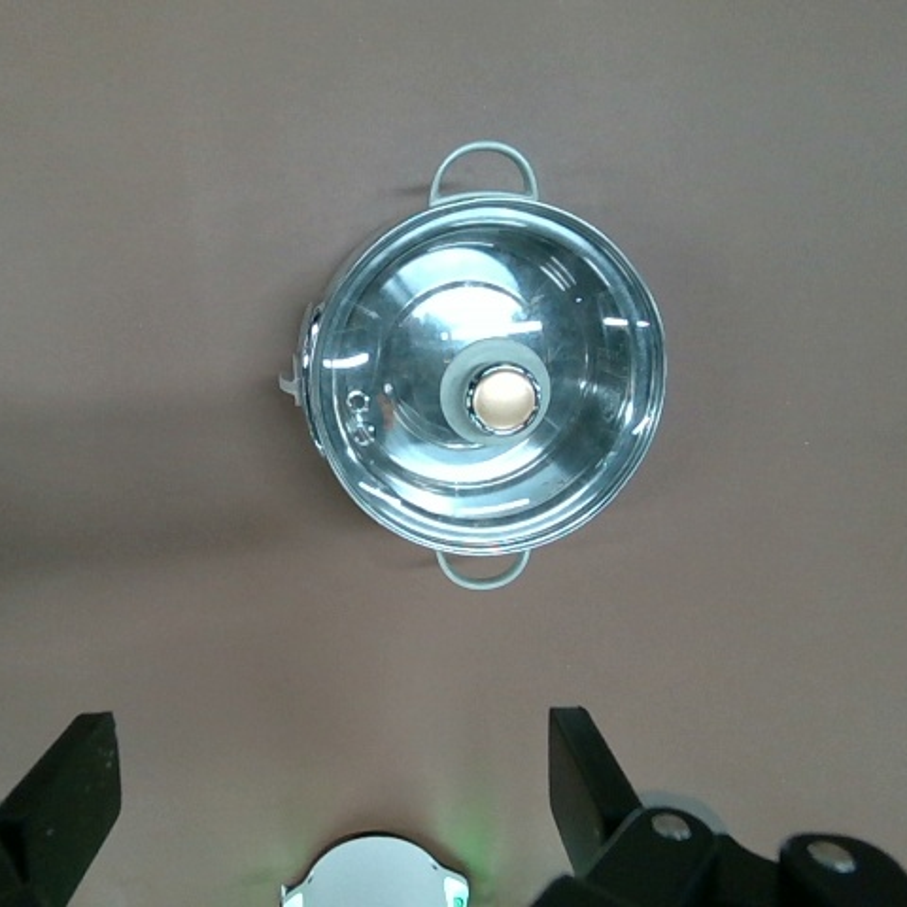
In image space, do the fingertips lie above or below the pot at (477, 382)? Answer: The fingertips appear below the pot at (477, 382) in the picture.
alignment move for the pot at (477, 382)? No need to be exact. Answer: I'd say 70 mm to the right and 71 mm up.
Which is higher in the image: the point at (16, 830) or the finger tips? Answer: In the image, the finger tips appear higher than the point at (16, 830).
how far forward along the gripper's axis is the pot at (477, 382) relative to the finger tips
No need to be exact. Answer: Close to 284 mm.
